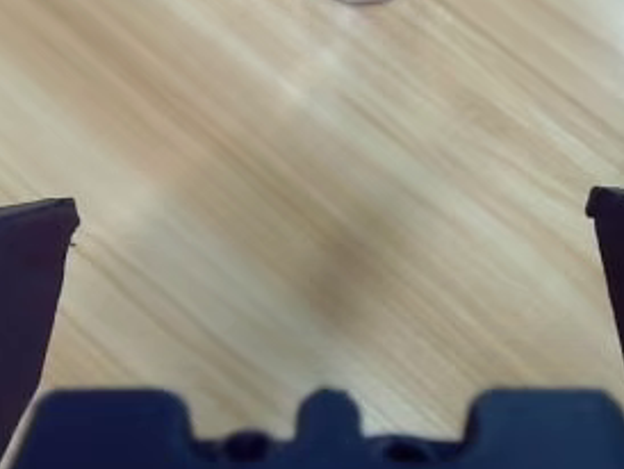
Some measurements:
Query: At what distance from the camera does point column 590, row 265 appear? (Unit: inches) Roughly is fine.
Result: 14 inches
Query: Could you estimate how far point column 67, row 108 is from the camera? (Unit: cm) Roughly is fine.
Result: 35 centimetres
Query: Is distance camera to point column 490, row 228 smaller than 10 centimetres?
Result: no
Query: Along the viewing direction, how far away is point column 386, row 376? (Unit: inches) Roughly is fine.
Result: 13 inches
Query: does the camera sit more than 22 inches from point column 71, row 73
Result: no
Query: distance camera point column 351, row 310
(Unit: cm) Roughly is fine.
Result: 33 centimetres
